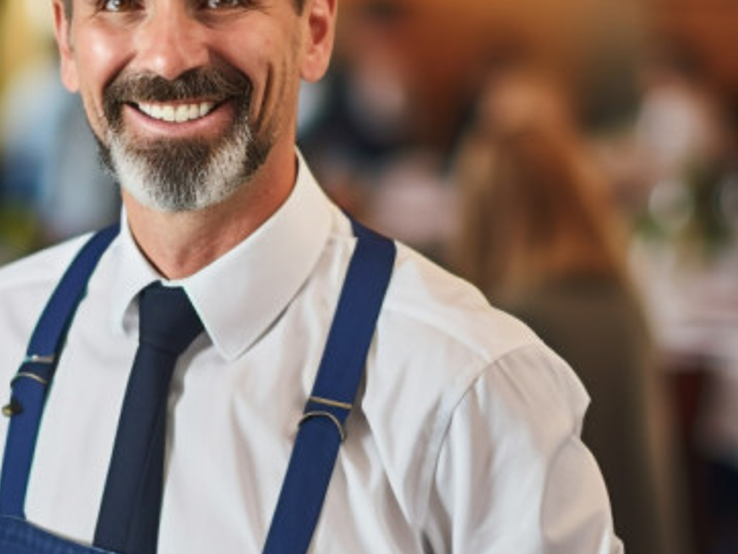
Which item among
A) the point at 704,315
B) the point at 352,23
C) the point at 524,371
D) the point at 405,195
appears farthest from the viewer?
the point at 352,23

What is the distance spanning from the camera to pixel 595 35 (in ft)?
56.6

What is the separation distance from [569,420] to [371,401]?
167mm

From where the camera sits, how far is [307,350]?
5.60 ft

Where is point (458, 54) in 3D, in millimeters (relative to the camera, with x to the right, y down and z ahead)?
(820, -2047, 17489)

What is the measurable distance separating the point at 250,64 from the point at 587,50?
15882 millimetres

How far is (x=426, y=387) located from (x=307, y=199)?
0.26 m

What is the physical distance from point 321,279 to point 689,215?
19.9ft

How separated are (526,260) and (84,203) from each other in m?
4.30

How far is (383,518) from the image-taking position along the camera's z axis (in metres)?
1.60

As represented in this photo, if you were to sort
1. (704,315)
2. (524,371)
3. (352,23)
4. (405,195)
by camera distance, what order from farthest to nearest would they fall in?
(352,23), (405,195), (704,315), (524,371)

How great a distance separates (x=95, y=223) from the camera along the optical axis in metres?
7.69

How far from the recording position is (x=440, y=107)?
17.6m

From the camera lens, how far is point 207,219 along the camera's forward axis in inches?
68.5

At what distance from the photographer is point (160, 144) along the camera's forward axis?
165 cm

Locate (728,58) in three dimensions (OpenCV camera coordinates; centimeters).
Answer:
(323, -197, 1742)

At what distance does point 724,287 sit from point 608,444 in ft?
13.5

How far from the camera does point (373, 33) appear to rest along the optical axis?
13.9 m

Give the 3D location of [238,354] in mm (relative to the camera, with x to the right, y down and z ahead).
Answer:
(-119, 71, 1718)

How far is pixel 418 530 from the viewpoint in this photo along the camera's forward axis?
63.1 inches

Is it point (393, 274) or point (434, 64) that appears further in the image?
point (434, 64)

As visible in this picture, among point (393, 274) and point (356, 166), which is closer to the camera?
point (393, 274)

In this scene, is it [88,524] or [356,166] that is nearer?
[88,524]
